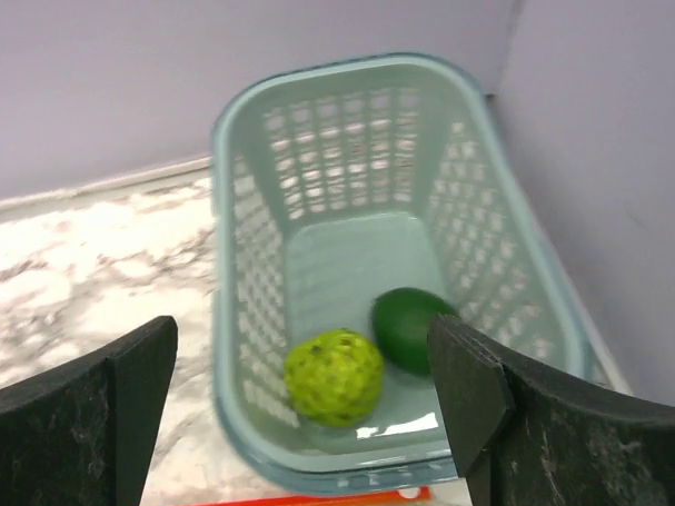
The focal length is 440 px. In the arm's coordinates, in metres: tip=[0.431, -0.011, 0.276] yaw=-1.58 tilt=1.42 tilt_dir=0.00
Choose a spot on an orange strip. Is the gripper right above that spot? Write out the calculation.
Orange strip: at (286, 505)
Going straight down, the gripper lands at: (341, 443)
Gap right in the picture ≈ -0.046 m
Gap up in the picture ≈ -0.045 m
Picture right, in the arm's axes = (cos(yaw), sin(yaw)) = (cos(-1.58), sin(-1.58)) = (-0.009, -1.000)
Picture up, in the arm's axes = (-sin(yaw), cos(yaw)) = (1.000, -0.009)
Move = gap right · picture right + gap up · picture up = -0.046 · (-0.009, -1.000) + (-0.045) · (1.000, -0.009) = (-0.045, 0.046) m
New position = tip + move = (0.431, -0.011) + (-0.045, 0.046) = (0.386, 0.035) m
Distance to move = √((-0.045)² + 0.046²) = 0.064 m
Lined up (within 0.02 m)? 0.064 ≥ 0.02, so no
